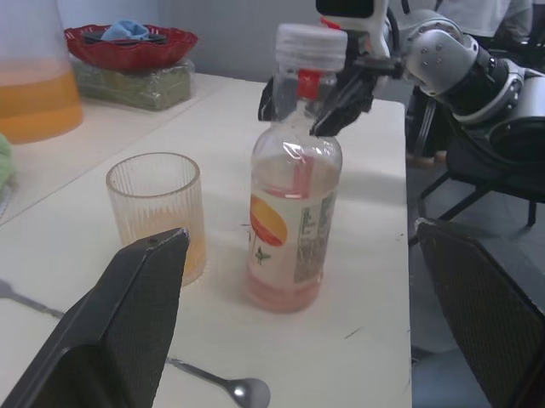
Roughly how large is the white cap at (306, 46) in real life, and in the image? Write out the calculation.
Actual size ≈ 3.9 cm
Edges: (276, 42), (345, 52)
Apparent size = √((345 − 276)² + (52 − 42)²) = 70 px
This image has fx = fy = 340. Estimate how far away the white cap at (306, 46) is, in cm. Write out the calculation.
Distance = focal length × actual size / apparent size = 340 × 3.9 / 70 = 18.9 cm
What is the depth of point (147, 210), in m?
0.236
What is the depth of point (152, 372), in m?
0.072
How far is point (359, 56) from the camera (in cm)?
23.4
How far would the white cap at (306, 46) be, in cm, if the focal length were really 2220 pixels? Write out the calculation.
Distance = focal length × actual size / apparent size = 2220 × 3.9 / 70 = 123.7 cm
